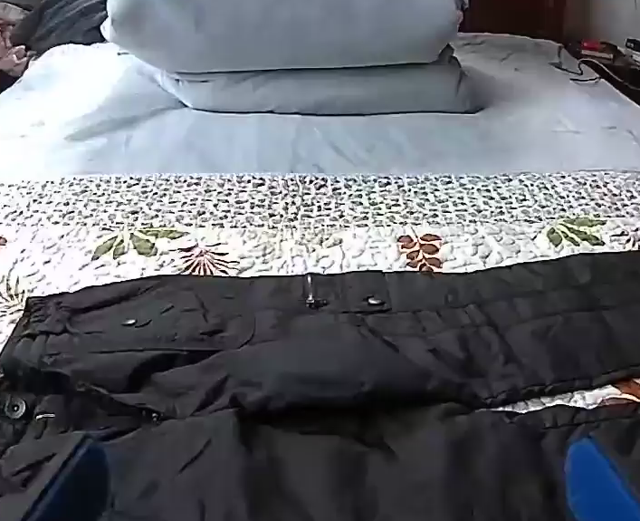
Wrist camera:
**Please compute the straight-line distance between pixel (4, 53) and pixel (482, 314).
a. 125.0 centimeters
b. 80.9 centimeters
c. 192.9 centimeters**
c. 192.9 centimeters

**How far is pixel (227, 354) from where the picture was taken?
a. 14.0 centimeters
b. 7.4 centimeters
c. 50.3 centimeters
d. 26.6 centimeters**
c. 50.3 centimeters

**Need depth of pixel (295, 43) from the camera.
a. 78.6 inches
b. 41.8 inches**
b. 41.8 inches

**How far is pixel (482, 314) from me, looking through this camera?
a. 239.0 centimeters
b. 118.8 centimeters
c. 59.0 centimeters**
c. 59.0 centimeters

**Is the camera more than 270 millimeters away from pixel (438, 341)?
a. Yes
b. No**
a. Yes

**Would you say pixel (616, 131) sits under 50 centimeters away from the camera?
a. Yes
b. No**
b. No

